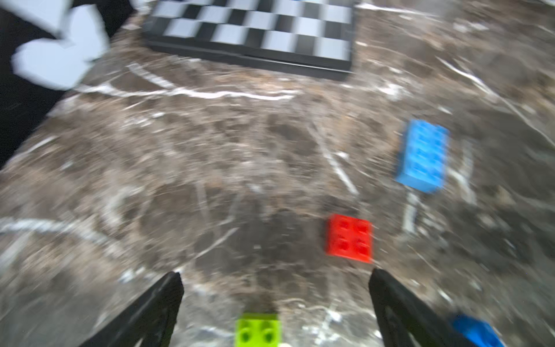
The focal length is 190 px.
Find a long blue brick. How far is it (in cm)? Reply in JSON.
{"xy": [421, 156], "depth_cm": 18.7}
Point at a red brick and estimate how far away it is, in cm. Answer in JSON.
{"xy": [348, 237], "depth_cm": 16.2}
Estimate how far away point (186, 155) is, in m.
0.214
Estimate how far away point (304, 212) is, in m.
0.190
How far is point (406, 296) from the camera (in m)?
0.073
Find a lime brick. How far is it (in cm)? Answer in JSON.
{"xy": [258, 330], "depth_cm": 13.8}
